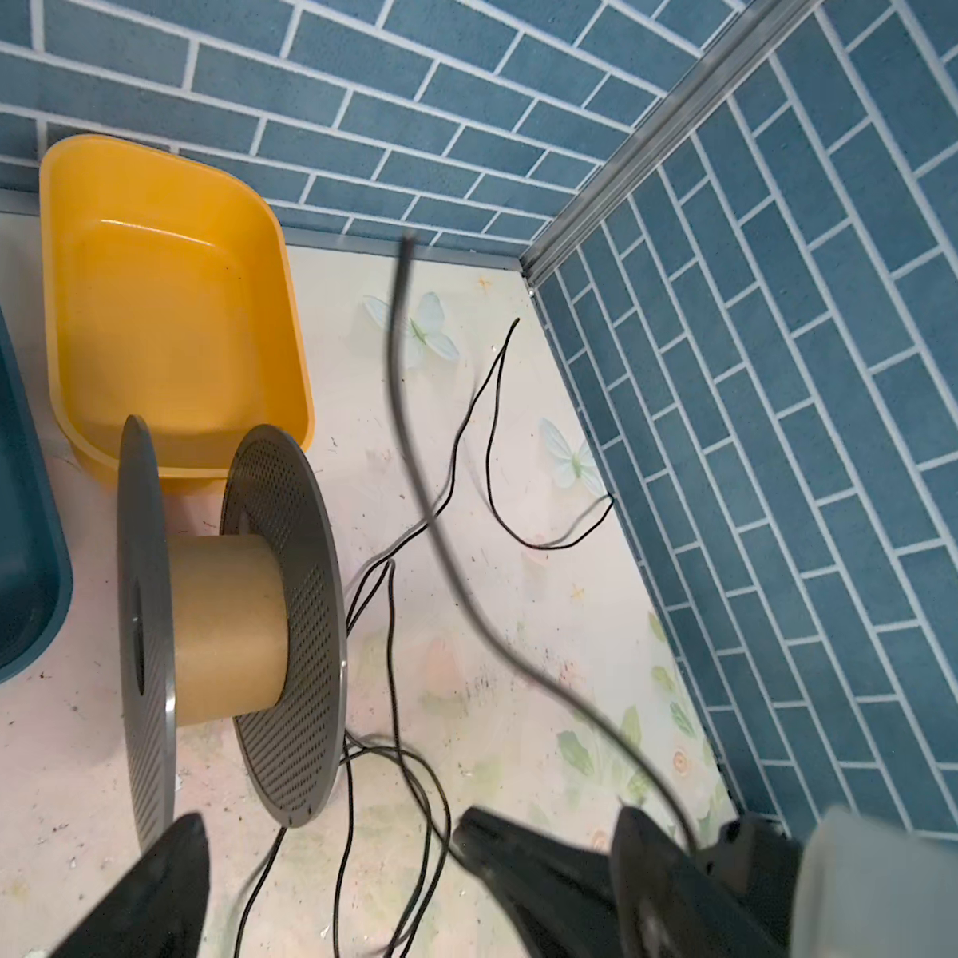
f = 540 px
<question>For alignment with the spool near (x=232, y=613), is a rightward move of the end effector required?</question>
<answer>no</answer>
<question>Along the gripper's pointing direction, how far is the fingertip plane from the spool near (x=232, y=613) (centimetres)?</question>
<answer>~14.6 centimetres</answer>
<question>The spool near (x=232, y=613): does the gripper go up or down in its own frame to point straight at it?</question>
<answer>down</answer>
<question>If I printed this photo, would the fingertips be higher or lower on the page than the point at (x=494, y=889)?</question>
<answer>higher</answer>
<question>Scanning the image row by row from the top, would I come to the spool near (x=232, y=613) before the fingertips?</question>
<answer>yes</answer>
